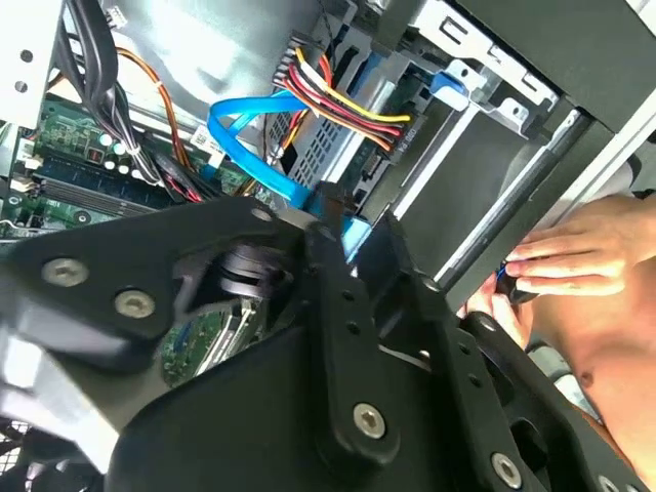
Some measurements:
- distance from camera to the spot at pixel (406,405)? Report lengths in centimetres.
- ~7.8 cm.
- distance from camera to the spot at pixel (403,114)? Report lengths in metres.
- ~0.175 m.
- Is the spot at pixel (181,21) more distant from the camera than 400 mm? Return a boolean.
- False
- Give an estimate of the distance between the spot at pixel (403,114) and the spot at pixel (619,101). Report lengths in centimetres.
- ~9.7 cm.
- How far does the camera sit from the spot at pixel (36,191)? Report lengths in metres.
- ~0.272 m.
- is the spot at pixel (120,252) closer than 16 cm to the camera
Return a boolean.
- True
